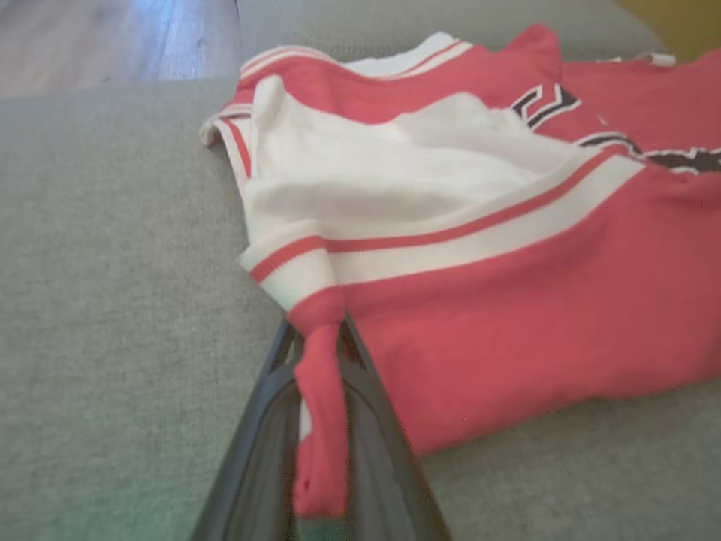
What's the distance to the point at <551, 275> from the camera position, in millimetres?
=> It's roughly 115 mm from the lens.
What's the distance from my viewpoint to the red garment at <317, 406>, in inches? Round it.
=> Roughly 3 in.
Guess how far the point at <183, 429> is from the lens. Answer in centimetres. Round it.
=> 8 cm, roughly.
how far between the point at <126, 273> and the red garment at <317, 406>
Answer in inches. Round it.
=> Somewhere around 3 in.
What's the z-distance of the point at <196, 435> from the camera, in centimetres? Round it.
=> Looks like 8 cm.
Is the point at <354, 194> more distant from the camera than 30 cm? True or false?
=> False
